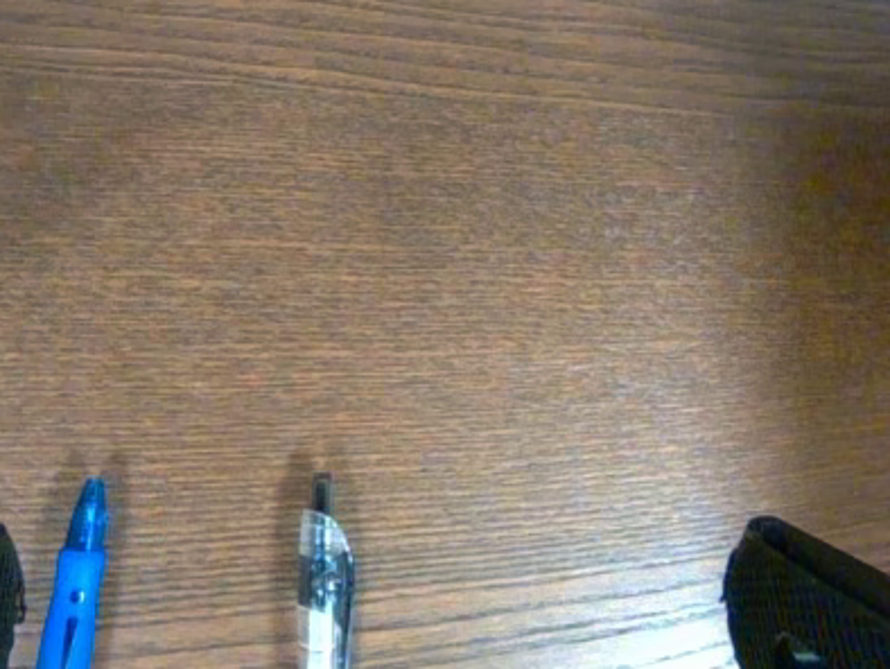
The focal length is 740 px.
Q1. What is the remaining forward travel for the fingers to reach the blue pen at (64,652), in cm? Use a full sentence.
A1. Projected onto the approach axis, the distance from the fingertips to the blue pen at (64,652) comes to 4.6 cm.

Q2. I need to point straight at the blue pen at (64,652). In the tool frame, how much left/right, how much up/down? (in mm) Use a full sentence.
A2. Aligning the claw with the blue pen at (64,652) in the tool frame takes 75 mm left and 77 mm down.

